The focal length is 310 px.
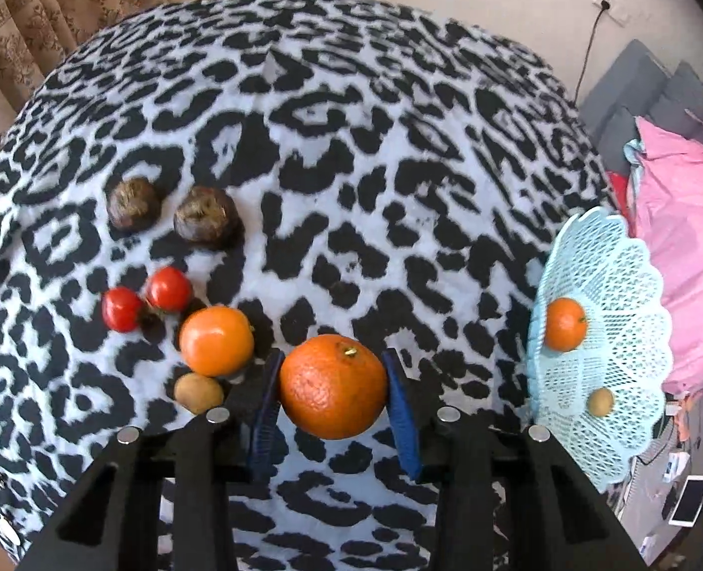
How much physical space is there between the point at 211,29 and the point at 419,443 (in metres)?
0.39

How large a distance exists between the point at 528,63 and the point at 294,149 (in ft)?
1.24

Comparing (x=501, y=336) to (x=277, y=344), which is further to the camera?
(x=501, y=336)

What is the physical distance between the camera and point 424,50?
25.9 cm

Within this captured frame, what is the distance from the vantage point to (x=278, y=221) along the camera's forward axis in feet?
0.63

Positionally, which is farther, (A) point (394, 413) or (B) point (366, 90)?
(B) point (366, 90)

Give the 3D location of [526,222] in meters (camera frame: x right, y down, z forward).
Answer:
(0.147, -0.052, 0.223)

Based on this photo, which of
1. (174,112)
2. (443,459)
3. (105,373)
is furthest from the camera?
(174,112)

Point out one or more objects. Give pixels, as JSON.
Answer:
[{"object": "light blue lace basket", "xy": [633, 277]}, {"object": "phone", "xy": [691, 500]}, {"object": "small tan fruit", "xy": [600, 402]}]

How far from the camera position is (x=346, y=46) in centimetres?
24.0

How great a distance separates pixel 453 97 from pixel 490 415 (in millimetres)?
274

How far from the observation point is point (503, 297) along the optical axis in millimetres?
204

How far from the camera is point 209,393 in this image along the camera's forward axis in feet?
0.48

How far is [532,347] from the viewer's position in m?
0.15

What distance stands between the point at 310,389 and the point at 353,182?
6.00 inches

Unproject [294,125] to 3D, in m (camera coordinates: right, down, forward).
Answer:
(-0.041, -0.119, 0.204)

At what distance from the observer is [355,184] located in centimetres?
20.4

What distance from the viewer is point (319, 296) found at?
18.5 centimetres
